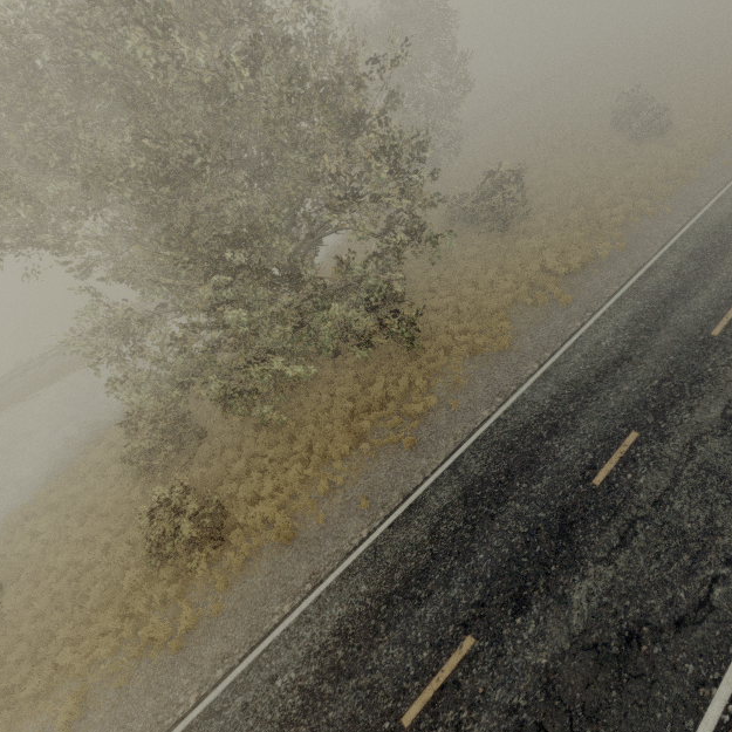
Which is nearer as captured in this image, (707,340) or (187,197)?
(187,197)

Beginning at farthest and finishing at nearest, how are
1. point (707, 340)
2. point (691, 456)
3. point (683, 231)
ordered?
point (683, 231) → point (707, 340) → point (691, 456)

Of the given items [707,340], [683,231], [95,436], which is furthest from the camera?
[95,436]

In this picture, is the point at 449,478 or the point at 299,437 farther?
the point at 299,437

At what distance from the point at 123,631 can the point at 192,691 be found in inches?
125

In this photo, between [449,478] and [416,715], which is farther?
[449,478]

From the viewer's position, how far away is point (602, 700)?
734 centimetres

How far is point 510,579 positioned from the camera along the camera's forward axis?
30.5 feet

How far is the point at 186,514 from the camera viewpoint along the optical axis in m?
12.2

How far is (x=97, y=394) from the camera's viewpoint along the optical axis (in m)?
24.9

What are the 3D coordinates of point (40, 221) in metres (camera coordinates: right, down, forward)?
(-10.51, -4.65, 12.10)

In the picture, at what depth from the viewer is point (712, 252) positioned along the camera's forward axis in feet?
52.0

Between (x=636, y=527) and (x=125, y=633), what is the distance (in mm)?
14699

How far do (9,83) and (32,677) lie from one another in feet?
55.1

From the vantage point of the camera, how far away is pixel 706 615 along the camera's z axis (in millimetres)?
7802

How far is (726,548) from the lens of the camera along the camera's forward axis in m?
8.49
